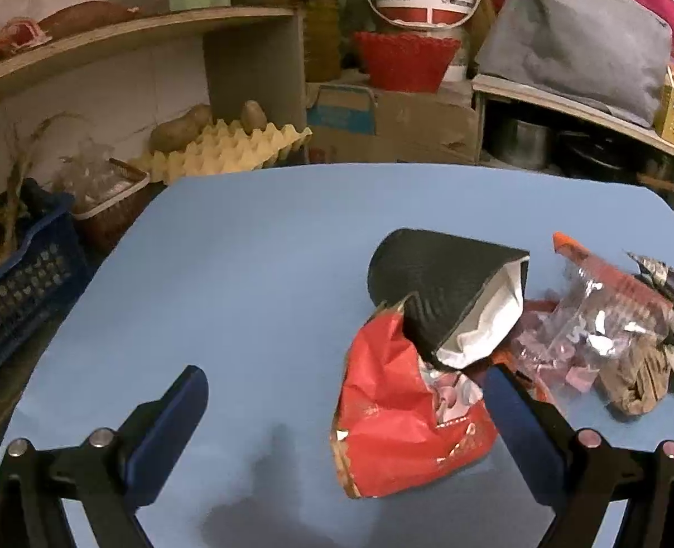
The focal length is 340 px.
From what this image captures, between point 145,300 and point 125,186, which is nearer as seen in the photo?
point 145,300

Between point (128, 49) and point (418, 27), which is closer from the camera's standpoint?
point (128, 49)

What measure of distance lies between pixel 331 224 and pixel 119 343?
19.7cm

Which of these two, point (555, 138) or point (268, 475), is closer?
point (268, 475)

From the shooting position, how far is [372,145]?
0.664 m

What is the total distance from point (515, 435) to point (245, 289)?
0.200 meters

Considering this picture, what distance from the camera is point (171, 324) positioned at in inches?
8.51

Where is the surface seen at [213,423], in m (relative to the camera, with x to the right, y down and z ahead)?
(-0.066, 0.079, 0.163)

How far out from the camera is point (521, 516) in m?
0.113

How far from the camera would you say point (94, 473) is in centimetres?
5.0

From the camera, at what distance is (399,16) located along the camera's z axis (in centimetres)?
68.3

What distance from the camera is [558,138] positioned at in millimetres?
676

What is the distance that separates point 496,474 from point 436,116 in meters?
0.600

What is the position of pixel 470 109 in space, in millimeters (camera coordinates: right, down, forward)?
(243, -298, 541)

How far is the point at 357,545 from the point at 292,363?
0.107 meters

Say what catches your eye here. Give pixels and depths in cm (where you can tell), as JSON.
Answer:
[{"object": "crumpled brown wrapper", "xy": [638, 380]}, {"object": "blue table", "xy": [242, 257], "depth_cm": 26.7}, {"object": "red snack bag", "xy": [398, 435], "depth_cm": 12.9}]

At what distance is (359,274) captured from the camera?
246 mm

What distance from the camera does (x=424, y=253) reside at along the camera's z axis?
0.570ft
